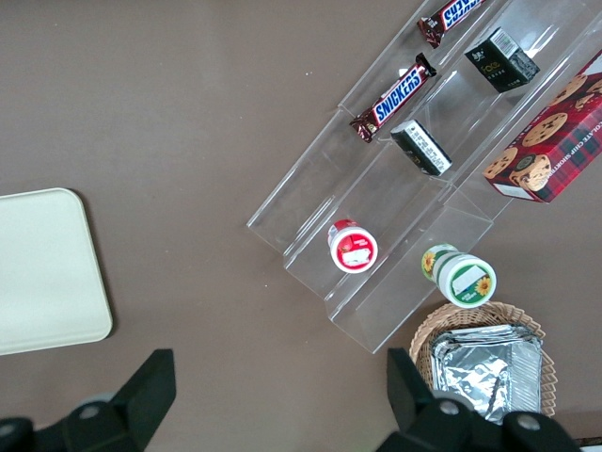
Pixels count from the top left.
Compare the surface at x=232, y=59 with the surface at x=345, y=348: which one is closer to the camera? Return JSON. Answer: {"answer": "surface at x=232, y=59"}
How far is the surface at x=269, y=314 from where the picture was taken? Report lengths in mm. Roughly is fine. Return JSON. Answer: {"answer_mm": 624}
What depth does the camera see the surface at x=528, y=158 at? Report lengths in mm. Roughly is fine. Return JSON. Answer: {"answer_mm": 378}
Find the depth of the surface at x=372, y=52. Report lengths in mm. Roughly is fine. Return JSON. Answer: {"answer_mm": 557}
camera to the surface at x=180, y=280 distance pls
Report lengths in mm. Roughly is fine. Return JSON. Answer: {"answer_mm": 609}
